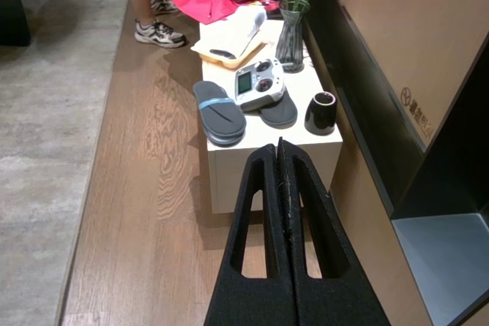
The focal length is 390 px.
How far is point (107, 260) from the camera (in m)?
1.249
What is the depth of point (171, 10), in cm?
236.0
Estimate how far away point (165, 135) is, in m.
1.645
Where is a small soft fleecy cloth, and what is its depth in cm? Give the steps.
Pixel: (222, 116)
Opposite edges: (201, 117), (238, 107)
Apparent size = √((238 - 201)² + (117 - 107)²) = 38 px
Physical size ≈ 11.2 cm
Distance = focal length × physical size / apparent size = 390 × 11.2 / 38 = 114.9 cm
